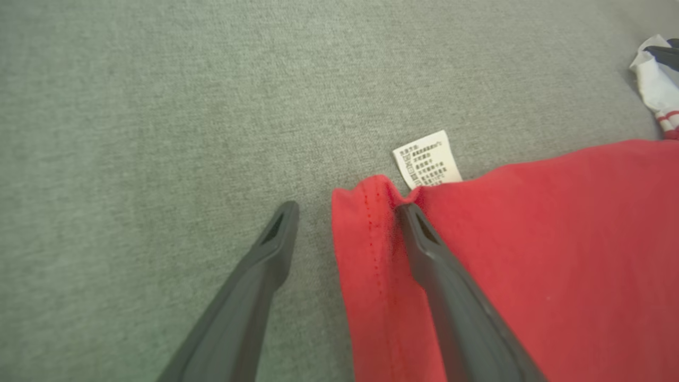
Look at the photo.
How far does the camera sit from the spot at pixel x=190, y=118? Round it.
That's 4 in.
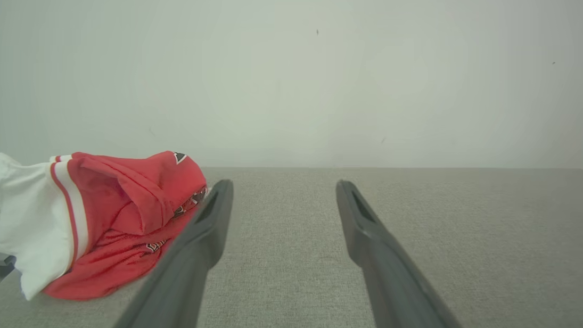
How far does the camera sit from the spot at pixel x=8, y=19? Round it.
That's 20 in.
